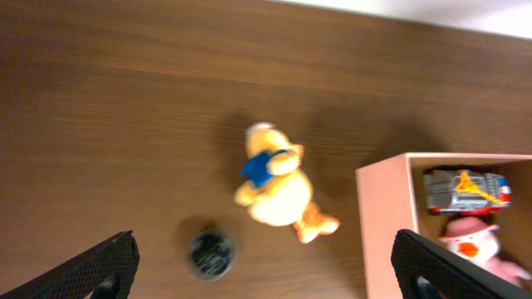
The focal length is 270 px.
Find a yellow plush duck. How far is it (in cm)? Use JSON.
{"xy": [274, 194], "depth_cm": 28.9}
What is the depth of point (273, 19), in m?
0.42
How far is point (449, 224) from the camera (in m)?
0.37
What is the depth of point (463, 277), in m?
0.06
